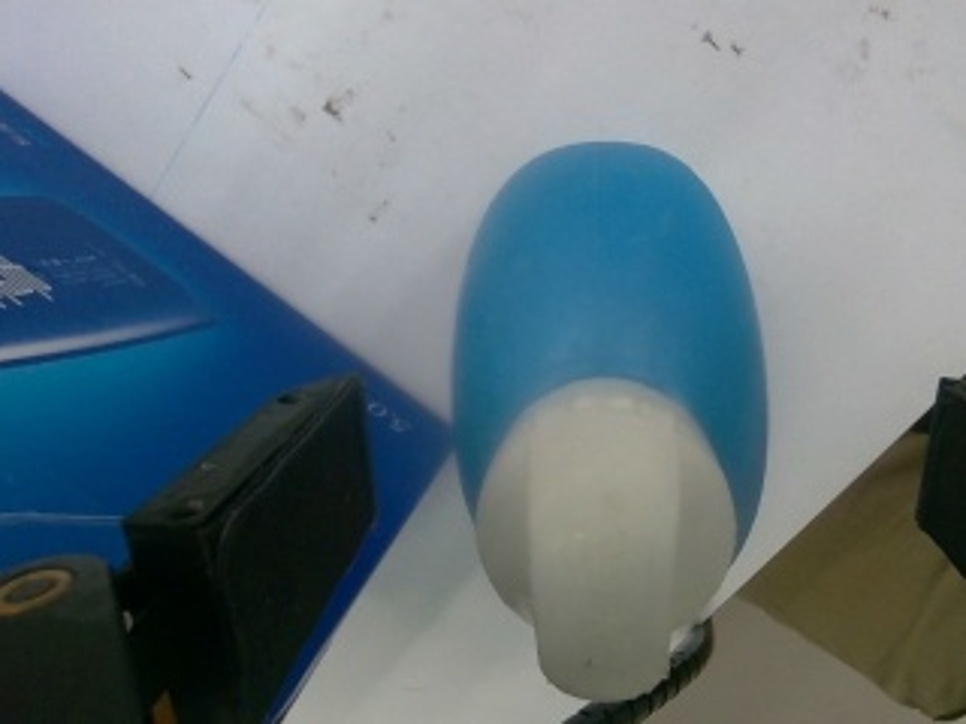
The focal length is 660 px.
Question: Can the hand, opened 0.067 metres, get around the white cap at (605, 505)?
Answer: yes

